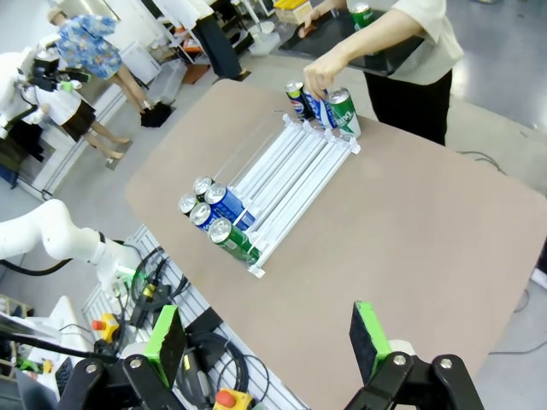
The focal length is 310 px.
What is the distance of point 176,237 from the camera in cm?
83.2

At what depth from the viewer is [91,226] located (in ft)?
9.079

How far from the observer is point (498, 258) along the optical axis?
0.462 m

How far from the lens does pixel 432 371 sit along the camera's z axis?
0.083m

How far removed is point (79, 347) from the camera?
3.035 ft

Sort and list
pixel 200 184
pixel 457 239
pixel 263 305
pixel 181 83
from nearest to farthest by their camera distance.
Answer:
pixel 457 239 → pixel 263 305 → pixel 200 184 → pixel 181 83

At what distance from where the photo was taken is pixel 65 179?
3712 mm

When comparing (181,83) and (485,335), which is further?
(181,83)

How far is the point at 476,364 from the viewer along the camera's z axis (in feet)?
1.314

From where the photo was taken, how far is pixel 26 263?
3.408m

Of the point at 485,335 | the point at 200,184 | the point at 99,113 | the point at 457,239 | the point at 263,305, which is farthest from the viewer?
the point at 99,113

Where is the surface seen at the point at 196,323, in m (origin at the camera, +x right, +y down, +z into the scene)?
(-0.226, 0.314, 0.838)

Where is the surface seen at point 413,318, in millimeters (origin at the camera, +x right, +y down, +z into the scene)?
(244, 184, 491)

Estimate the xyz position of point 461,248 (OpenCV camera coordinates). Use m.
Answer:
(0.347, 0.064, 0.506)

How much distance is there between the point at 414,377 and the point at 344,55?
641mm

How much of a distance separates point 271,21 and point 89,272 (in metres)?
3.294

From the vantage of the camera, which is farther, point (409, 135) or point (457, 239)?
point (409, 135)

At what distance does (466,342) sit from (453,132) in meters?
1.509

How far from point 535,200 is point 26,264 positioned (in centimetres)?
509.8

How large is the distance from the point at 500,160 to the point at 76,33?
11.063ft

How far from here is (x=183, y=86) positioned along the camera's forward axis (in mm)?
3239

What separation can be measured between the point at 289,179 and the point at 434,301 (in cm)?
43.0

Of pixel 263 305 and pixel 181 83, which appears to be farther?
pixel 181 83
